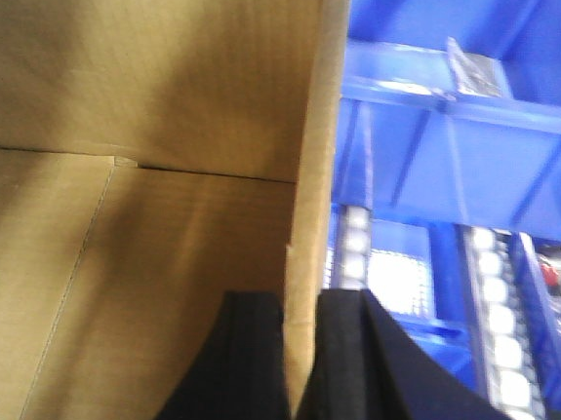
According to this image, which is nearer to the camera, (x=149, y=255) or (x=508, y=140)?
(x=149, y=255)

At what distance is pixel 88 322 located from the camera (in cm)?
29.0

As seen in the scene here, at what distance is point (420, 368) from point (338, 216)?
1.577ft

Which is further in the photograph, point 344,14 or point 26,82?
point 26,82

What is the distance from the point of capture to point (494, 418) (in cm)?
6.6

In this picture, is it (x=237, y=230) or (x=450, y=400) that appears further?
(x=237, y=230)

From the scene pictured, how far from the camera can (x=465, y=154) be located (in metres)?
0.48

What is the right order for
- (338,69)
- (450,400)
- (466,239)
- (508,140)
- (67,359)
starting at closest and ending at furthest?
(450,400) < (338,69) < (67,359) < (508,140) < (466,239)

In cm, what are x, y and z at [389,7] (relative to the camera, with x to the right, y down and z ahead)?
(17.2, -32.1, 74.9)

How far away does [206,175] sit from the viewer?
344mm

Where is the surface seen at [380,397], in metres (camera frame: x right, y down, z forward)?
(0.016, 0.031, 0.080)

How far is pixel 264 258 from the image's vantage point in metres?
0.31

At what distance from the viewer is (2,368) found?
10.87 inches

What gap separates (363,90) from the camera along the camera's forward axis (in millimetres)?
444

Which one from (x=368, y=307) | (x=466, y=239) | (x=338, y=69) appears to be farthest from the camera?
(x=466, y=239)

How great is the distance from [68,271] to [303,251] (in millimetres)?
228

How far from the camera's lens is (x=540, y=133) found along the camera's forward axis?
44.8 cm

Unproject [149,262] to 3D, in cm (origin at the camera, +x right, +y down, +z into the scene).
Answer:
(-8.2, 3.3, 30.7)

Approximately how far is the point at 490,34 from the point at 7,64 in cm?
73.4

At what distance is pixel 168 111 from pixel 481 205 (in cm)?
37.9

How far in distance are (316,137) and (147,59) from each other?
0.15 m

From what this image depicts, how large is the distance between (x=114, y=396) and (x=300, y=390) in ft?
0.65

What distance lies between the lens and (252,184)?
13.39 inches
